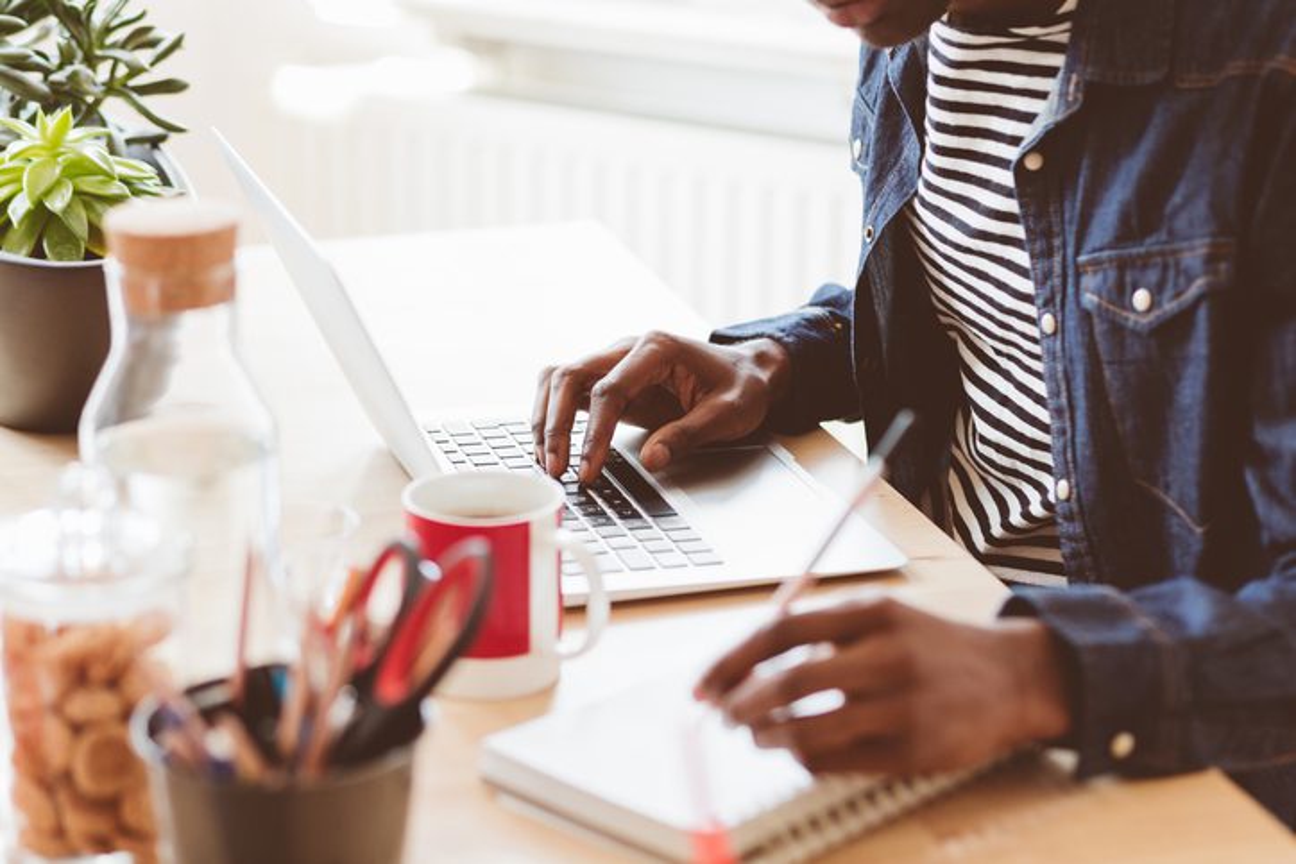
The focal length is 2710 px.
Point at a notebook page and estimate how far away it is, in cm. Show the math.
Location: (657, 755)
Opposite edges: (493, 737), (811, 784)
Span in the image = √((811 − 493)² + (784 − 737)²) = 321 px
Actual span ≈ 13.5 cm
Distance = focal length × actual span / span in the image = 2710 × 13.5 / 321 = 114.0 cm
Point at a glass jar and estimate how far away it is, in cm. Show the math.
Location: (190, 421)
Opposite edges: (151, 203), (230, 671)
Span in the image = √((230 − 151)² + (671 − 203)²) = 475 px
Actual span ≈ 19.9 cm
Distance = focal length × actual span / span in the image = 2710 × 19.9 / 475 = 113.5 cm
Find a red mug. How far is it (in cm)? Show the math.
Location: (516, 576)
Opposite edges: (477, 473), (541, 689)
Span in the image = √((541 − 477)² + (689 − 473)²) = 225 px
Actual span ≈ 10.2 cm
Distance = focal length × actual span / span in the image = 2710 × 10.2 / 225 = 122.9 cm
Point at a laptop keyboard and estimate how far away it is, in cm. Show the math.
Location: (593, 507)
Opposite edges: (432, 428), (718, 564)
Span in the image = √((718 − 432)² + (564 − 428)²) = 317 px
Actual span ≈ 16.9 cm
Distance = focal length × actual span / span in the image = 2710 × 16.9 / 317 = 144.5 cm
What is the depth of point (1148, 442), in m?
1.470
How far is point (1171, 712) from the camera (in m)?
1.183
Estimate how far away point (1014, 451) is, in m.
1.626
